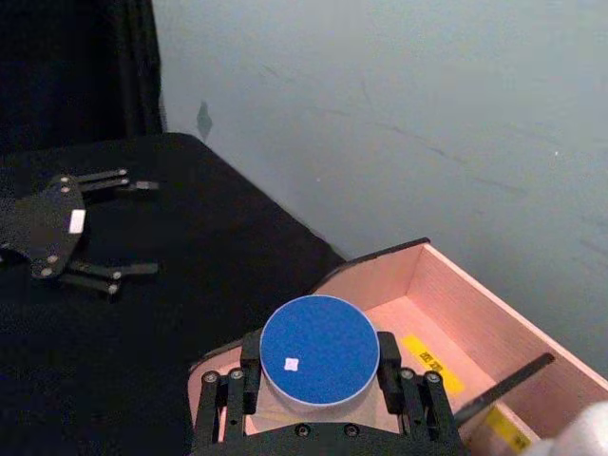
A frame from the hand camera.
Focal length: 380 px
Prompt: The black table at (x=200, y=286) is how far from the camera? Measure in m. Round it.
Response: Roughly 0.42 m

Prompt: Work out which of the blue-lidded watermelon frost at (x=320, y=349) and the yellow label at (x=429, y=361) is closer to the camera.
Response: The blue-lidded watermelon frost

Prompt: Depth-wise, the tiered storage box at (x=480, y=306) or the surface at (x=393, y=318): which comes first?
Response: The tiered storage box at (x=480, y=306)

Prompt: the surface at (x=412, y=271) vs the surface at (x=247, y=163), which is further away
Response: The surface at (x=247, y=163)

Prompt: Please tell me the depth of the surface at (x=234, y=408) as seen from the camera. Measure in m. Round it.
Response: Roughly 0.12 m

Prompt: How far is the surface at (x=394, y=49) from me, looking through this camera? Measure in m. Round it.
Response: Roughly 0.34 m

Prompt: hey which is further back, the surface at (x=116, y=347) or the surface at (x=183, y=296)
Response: The surface at (x=183, y=296)

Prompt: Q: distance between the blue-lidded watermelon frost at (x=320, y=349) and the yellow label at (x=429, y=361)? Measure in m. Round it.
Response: Roughly 0.15 m

